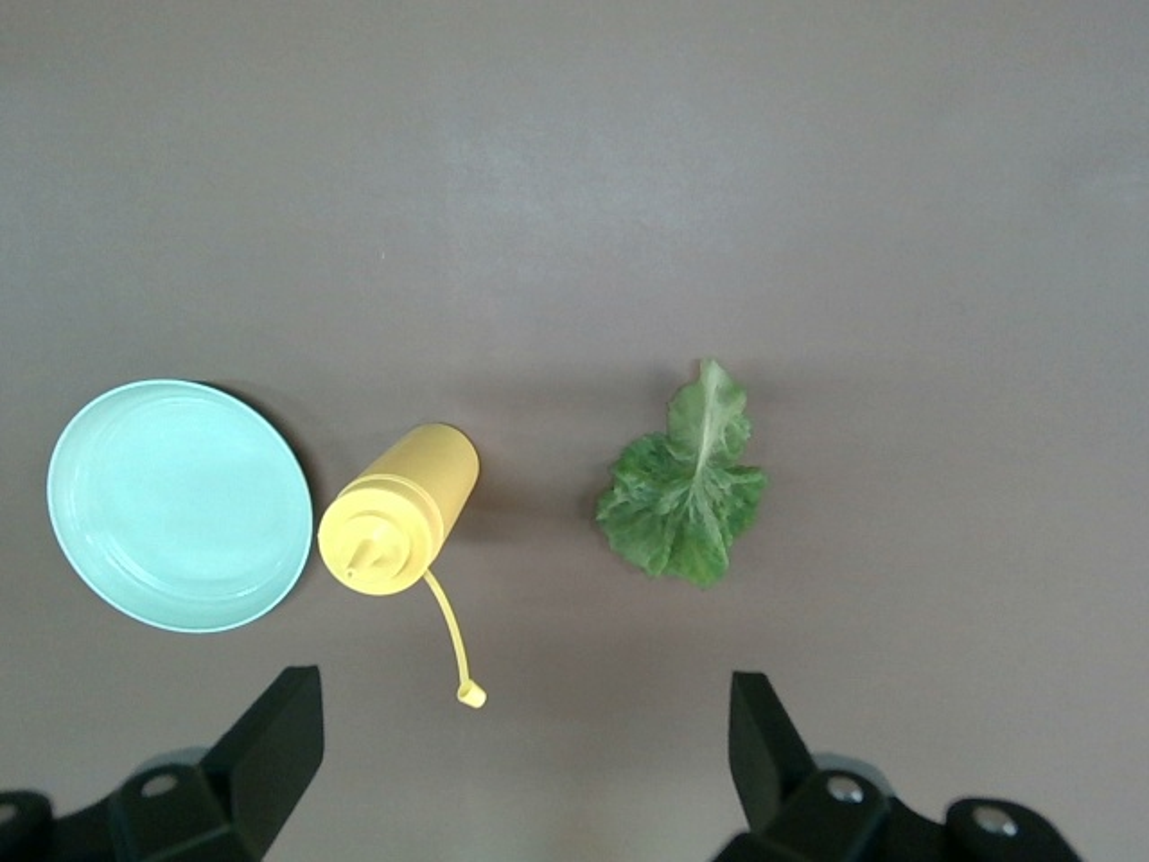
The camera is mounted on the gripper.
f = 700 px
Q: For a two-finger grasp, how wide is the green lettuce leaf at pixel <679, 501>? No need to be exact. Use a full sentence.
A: From the image, the width of the green lettuce leaf at pixel <679, 501> is estimated at 5 inches.
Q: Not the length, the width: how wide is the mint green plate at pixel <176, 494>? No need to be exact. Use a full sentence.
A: Edge to edge, the mint green plate at pixel <176, 494> spans 8 inches.
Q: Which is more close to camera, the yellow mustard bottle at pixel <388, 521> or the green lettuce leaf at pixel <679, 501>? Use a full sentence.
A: Out of the yellow mustard bottle at pixel <388, 521> and the green lettuce leaf at pixel <679, 501>, closest to the camera is the yellow mustard bottle.
